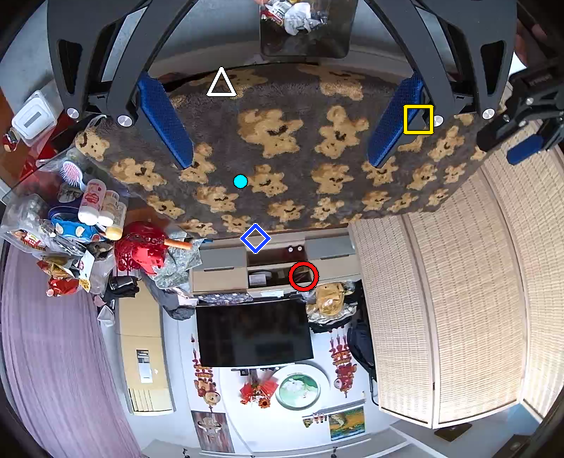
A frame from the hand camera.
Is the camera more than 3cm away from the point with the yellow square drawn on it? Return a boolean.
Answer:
true
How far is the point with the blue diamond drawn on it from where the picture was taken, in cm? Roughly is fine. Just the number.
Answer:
183
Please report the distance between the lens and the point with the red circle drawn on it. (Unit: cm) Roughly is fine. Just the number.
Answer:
178
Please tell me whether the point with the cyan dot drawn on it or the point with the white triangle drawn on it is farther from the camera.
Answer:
point with the cyan dot drawn on it
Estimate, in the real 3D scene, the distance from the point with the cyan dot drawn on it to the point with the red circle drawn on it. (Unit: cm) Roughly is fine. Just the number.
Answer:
142
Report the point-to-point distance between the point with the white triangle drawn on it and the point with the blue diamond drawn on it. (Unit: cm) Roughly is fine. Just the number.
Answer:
158
